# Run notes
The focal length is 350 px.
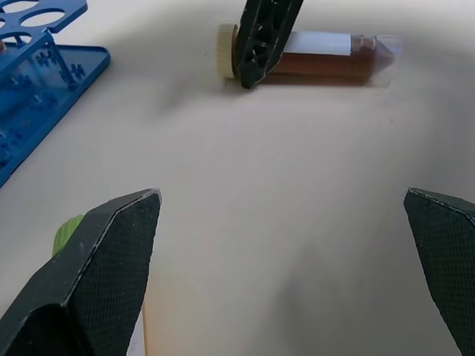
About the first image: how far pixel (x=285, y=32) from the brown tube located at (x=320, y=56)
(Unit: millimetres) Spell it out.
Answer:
Thirty-three millimetres
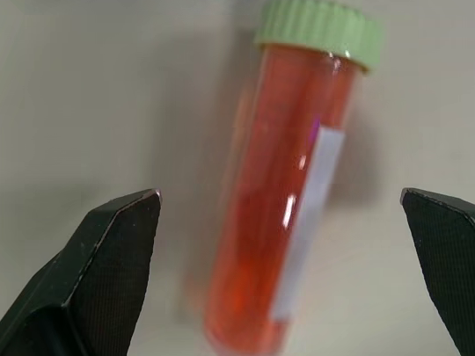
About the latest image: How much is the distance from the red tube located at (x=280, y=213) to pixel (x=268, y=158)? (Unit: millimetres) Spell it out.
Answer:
Seventeen millimetres
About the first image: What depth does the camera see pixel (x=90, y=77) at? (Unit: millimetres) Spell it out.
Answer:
Two hundred fifty-six millimetres
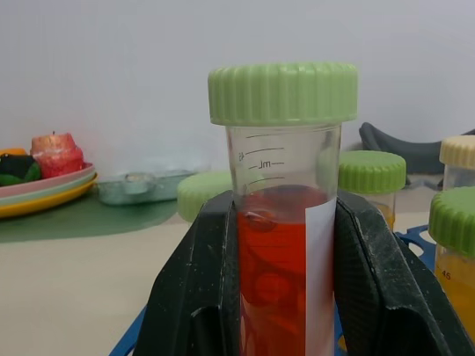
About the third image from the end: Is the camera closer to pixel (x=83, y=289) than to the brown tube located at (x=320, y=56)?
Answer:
Yes
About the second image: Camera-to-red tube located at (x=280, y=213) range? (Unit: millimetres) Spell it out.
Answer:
One hundred three millimetres
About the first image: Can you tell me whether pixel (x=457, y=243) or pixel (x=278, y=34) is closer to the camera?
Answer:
Pixel (x=457, y=243)
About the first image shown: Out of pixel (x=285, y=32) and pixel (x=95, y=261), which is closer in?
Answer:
Pixel (x=95, y=261)
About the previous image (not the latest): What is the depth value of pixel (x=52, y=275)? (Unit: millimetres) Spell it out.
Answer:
Sixty-three millimetres
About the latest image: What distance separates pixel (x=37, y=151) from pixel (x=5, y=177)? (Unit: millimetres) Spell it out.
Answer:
Eighty-three millimetres
